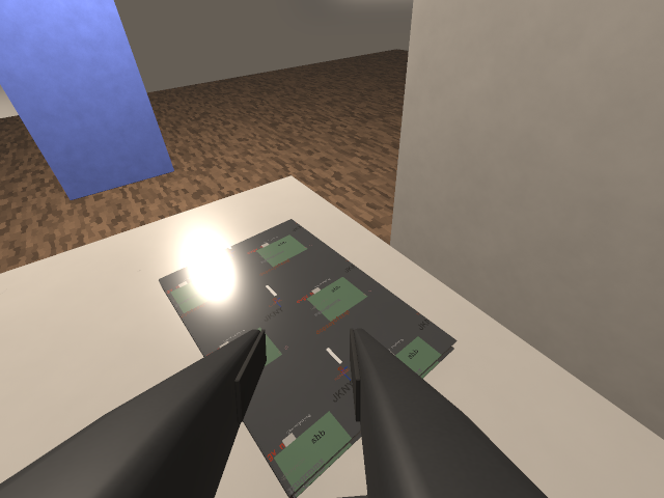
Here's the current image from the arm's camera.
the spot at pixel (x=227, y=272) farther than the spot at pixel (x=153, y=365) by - 0.07 meters
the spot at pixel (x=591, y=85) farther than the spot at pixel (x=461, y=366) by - 0.12 meters
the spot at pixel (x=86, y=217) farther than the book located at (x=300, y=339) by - 1.48 meters
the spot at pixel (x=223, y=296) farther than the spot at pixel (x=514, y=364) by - 0.05 meters
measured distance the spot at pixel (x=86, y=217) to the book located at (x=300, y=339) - 1.96 meters
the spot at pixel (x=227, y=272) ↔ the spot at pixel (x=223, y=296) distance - 0.03 meters
